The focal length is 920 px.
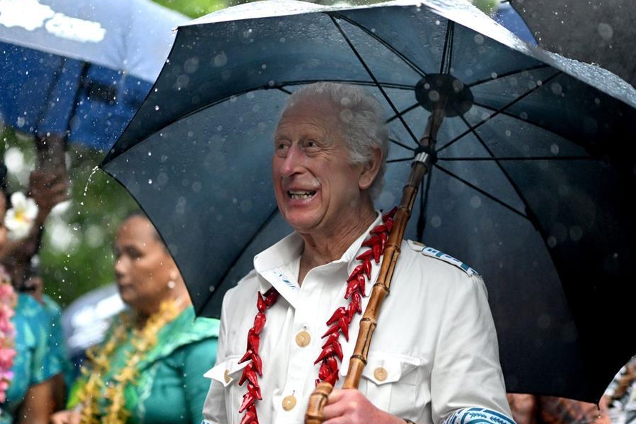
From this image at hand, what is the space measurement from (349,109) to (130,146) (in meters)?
0.81

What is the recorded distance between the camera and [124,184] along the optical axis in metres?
3.09

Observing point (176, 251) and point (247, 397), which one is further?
point (176, 251)

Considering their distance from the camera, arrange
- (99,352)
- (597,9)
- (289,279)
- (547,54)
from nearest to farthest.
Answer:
(547,54), (289,279), (597,9), (99,352)

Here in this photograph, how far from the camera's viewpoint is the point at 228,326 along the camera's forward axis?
2.76 metres

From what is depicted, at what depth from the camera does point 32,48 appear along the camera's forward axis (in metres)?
4.28

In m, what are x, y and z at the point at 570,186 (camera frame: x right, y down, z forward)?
(0.77, -0.08, 2.81)

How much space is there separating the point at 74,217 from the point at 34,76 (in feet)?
4.75

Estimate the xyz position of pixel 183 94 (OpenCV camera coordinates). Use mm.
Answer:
(-436, -379, 2961)

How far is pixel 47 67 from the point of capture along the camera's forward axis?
4.57m

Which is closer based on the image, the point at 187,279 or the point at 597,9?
the point at 187,279

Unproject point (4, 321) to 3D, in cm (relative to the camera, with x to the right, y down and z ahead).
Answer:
(-148, 51, 432)

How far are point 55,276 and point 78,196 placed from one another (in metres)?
0.57

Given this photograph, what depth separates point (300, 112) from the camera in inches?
106

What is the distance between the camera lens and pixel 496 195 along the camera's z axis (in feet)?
9.63

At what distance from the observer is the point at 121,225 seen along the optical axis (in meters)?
4.64

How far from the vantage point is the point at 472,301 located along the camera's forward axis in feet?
8.25

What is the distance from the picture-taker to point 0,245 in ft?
14.7

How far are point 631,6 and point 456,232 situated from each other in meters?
1.38

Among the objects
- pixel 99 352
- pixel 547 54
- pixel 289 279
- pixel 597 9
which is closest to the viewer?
pixel 547 54

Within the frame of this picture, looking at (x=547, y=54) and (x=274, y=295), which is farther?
(x=274, y=295)

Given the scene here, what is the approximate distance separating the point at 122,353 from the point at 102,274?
5.60 ft

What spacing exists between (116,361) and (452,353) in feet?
7.46
